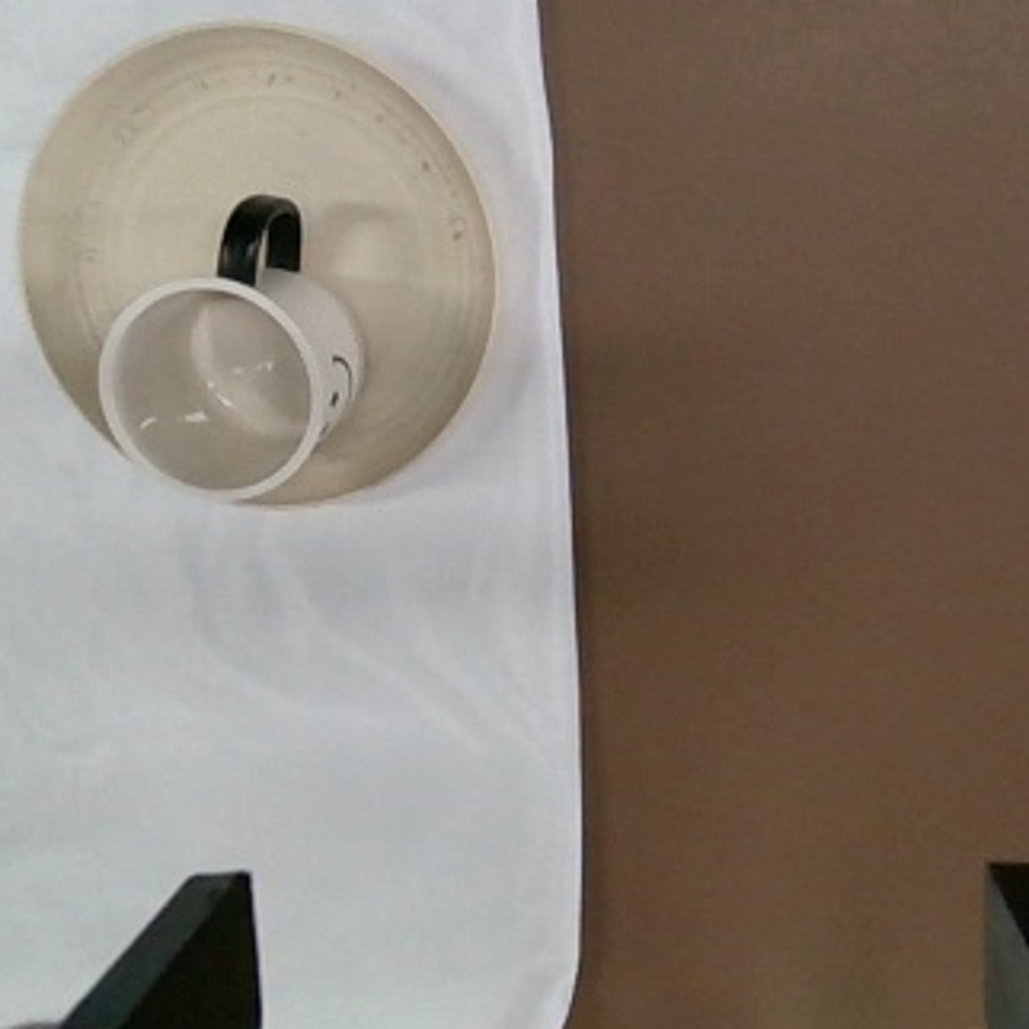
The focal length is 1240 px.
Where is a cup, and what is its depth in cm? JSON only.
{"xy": [231, 369], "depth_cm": 60.1}
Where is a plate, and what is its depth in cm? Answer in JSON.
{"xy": [209, 116], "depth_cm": 57.8}
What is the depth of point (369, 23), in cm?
57.2
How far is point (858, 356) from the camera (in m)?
0.60
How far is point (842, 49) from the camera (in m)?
0.57
